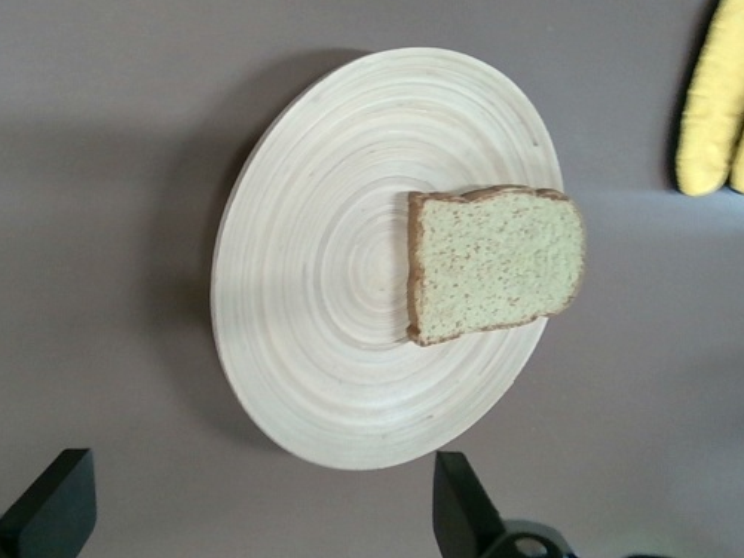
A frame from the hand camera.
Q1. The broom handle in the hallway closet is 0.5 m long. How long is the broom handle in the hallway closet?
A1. The broom handle is 0.5 m long.

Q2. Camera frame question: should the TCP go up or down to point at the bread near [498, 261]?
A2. up

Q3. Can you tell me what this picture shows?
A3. It shows a slice of bread resting near the edge of a round, pale plate on a grey surface.

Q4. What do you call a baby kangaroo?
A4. A baby kangaroo is called a joey.

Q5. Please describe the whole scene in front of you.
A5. A round, pale plate with a pattern of concentric rings sits on a plain grey surface, with a slice of brown-crusted bread at its right side. Part of a yellow object with rounded ends is visible in the upper right corner. My dark gripper fingers reach in from the bottom edge.

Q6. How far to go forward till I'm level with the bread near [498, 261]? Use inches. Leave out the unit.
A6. 11

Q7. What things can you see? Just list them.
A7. Slice of bread, round plate, yellow object, black gripper fingers, grey surface.

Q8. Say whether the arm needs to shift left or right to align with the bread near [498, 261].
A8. right

